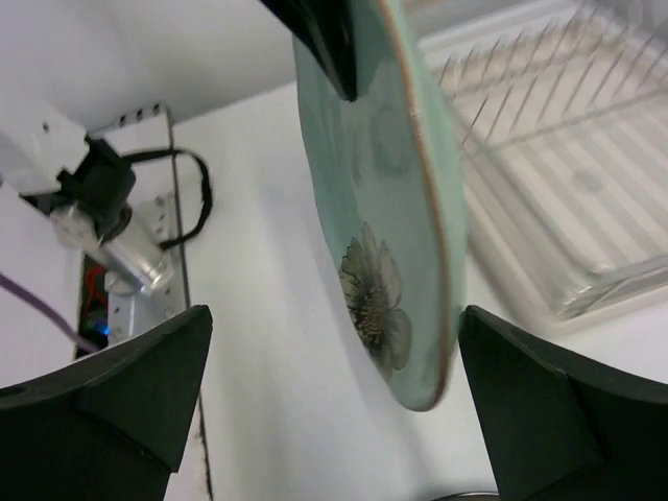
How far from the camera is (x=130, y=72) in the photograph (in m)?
0.665

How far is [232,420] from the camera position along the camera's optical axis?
0.372 metres

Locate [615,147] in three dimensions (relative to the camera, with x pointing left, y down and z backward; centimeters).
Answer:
(-31.2, -12.3, -46.3)

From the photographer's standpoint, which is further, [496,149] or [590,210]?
[496,149]

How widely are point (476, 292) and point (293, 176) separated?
0.277 meters

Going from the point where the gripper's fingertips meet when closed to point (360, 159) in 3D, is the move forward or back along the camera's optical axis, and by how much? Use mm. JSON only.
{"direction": "forward", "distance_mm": 46}

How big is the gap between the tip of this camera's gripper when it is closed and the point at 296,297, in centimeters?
29.0

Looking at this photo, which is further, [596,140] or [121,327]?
[596,140]

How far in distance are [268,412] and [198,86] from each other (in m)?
0.587

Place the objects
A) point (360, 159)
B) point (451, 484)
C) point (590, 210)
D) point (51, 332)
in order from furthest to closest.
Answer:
point (51, 332)
point (590, 210)
point (451, 484)
point (360, 159)

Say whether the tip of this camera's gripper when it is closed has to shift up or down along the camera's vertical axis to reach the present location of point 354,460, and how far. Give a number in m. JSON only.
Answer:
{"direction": "down", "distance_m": 0.147}

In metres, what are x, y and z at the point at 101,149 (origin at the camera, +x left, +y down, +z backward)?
(0.222, -0.098, -0.376)

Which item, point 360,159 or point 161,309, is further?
point 161,309

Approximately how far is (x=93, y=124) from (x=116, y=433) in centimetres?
78.3

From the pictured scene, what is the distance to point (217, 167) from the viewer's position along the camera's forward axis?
57.8 centimetres

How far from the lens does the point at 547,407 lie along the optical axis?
8.7 centimetres

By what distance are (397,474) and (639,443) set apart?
303 millimetres

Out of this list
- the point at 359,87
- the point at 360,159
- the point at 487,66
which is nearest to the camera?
the point at 359,87

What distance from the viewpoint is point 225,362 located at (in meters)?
0.406

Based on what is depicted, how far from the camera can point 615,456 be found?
66 mm

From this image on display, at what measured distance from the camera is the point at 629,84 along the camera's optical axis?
0.510 m

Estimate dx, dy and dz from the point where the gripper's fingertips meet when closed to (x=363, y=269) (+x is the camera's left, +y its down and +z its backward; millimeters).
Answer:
(-15, -14, -81)

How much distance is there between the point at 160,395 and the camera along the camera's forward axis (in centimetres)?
10.5

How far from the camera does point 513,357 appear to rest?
10.4cm

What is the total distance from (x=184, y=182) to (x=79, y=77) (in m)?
0.282

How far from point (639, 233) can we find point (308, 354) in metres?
0.344

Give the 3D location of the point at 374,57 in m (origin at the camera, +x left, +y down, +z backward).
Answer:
(-0.012, -0.072, -0.149)
